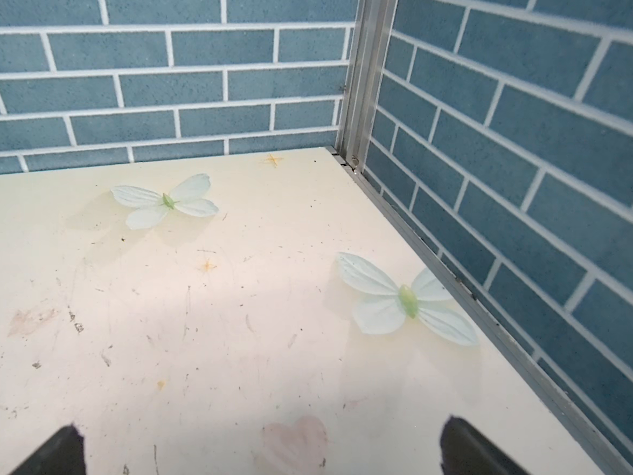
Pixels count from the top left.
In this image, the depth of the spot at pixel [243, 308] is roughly 11 in.
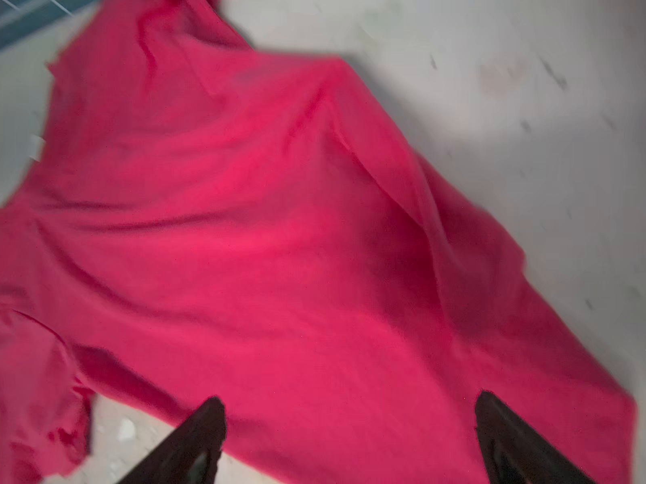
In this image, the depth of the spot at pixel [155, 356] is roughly 10 in.
